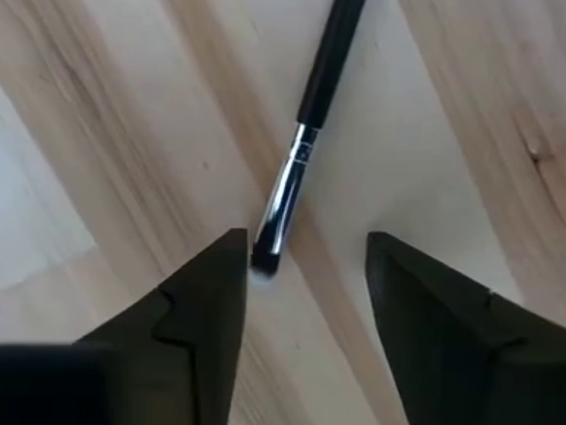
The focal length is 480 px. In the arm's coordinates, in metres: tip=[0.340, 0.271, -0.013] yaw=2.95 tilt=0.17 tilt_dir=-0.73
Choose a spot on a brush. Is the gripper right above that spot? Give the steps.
Brush: pixel (319, 93)
Spot straight below the gripper: (312, 250)
Error right in the picture ≈ 0.001 m
Error up in the picture ≈ 0.037 m
Picture right, in the arm's axes = (cos(yaw), sin(yaw)) = (cos(2.95), sin(2.95)) = (-0.982, 0.190)
Picture up, in the arm's axes = (-sin(yaw), cos(yaw)) = (-0.190, -0.982)
Move = error right · picture right + error up · picture up = 0.001 · (-0.982, 0.190) + 0.037 · (-0.190, -0.982) = (-0.008, -0.036) m
Goal = tip + move = (0.340, 0.271) + (-0.008, -0.036) = (0.332, 0.235) m
Length of the move = √((-0.008)² + (-0.036)²) = 0.037 m
Lined up (within 0.02 m)? 0.037 ≥ 0.02, so no
